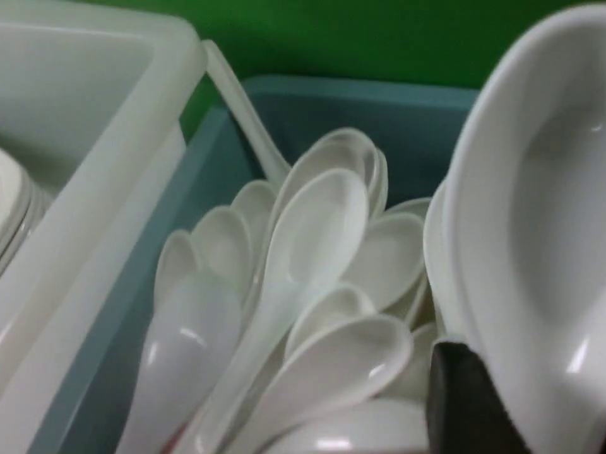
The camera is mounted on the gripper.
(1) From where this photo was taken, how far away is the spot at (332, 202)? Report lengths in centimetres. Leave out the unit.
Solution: 26.6
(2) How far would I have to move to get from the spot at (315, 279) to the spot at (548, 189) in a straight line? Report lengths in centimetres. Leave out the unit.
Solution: 15.7
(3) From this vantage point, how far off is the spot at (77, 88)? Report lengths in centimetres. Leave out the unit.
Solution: 36.9
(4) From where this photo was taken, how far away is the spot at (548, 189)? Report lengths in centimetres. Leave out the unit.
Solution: 10.6
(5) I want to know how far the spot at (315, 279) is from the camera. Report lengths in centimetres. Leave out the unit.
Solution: 25.5
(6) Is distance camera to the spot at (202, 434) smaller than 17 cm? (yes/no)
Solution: No.
